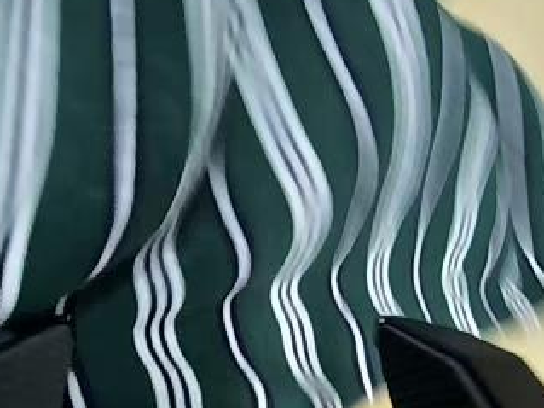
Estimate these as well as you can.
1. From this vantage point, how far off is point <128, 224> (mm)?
97 millimetres
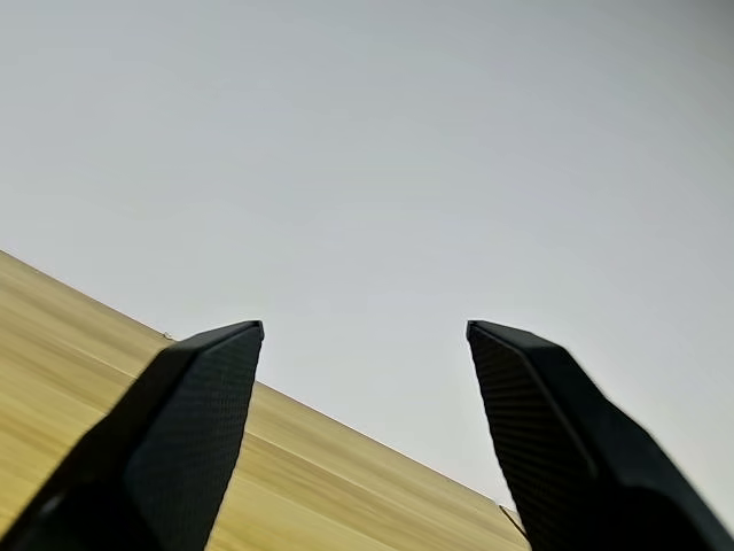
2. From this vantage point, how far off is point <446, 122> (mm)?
683 millimetres
